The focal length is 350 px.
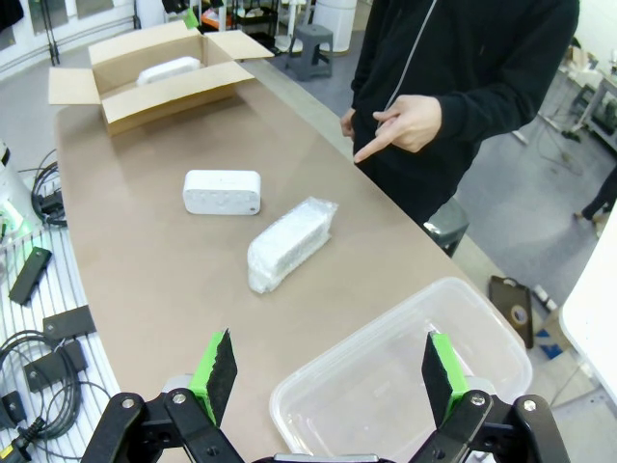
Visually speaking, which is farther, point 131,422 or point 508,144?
point 508,144

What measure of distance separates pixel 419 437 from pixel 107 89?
113.2cm

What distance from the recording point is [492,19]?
0.491 m

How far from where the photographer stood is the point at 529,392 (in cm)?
136.7

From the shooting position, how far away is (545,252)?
6.439ft

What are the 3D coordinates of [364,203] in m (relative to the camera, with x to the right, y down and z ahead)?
(0.112, -0.071, 0.692)

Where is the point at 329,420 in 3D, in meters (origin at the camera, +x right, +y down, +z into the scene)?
(0.028, 0.250, 0.439)

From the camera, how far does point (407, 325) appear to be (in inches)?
19.67

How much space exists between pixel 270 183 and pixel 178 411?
62.7cm

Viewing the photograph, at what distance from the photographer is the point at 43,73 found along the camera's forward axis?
254.5 centimetres

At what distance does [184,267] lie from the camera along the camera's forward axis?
0.555 meters

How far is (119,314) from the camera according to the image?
0.488m

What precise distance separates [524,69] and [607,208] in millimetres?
2544

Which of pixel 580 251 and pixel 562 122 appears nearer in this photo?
pixel 580 251

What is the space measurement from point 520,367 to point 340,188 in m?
0.473

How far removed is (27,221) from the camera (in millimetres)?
706

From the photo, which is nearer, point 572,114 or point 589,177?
point 589,177

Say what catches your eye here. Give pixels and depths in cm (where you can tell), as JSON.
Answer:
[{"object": "clear bin", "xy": [482, 332]}, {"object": "bare clock", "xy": [223, 193], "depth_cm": 58.1}]
